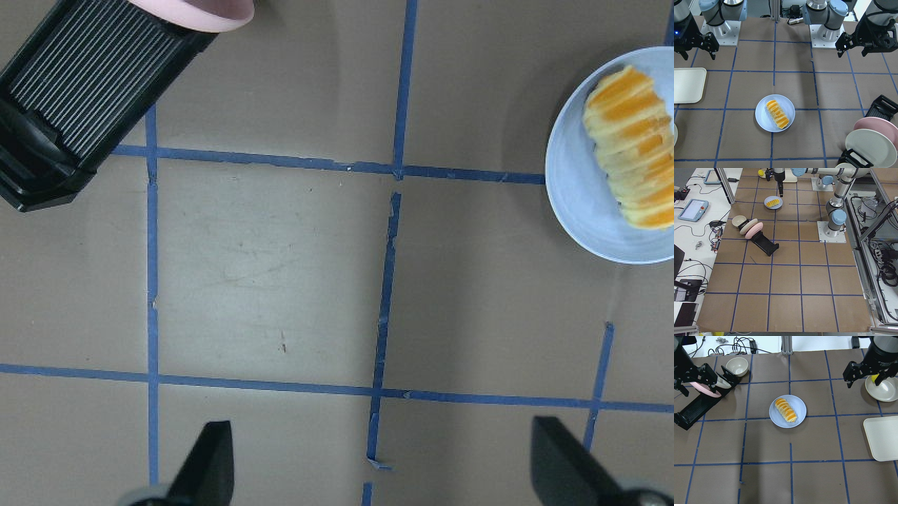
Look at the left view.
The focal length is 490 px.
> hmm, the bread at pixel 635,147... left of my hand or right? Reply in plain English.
With respect to the fingers, the bread at pixel 635,147 is located on the right.
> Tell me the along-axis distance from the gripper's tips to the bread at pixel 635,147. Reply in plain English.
The along-axis distance from the fingertips to the bread at pixel 635,147 works out to 288mm.
